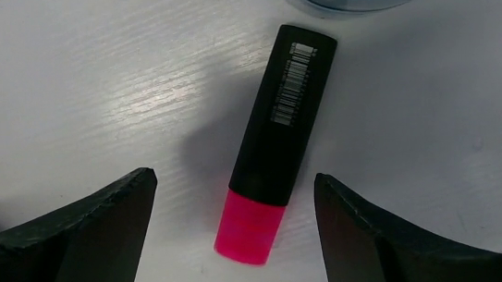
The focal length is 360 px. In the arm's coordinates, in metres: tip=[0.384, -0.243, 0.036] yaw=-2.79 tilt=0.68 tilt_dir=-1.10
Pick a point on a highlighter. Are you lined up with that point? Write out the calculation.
Highlighter: at (276, 136)
Going straight down, the gripper lands at: (234, 174)
Error right in the image: about 0.018 m
Error up in the image: about 0.018 m
Image right, in the arm's axes = (cos(yaw), sin(yaw)) = (cos(-2.79), sin(-2.79)) = (-0.939, -0.344)
Image up, in the arm's axes = (-sin(yaw), cos(yaw)) = (0.344, -0.939)
Move = error right * image right + error up * image up = 0.018 * (-0.939, -0.344) + 0.018 * (0.344, -0.939) = (-0.011, -0.023) m
Goal = tip + move = (0.384, -0.243) + (-0.011, -0.023) = (0.373, -0.266) m
Length of the move = sqrt((-0.011)^2 + (-0.023)^2) = 0.025 m
Lined up (within 0.02 m)? 0.025 >= 0.02, so no
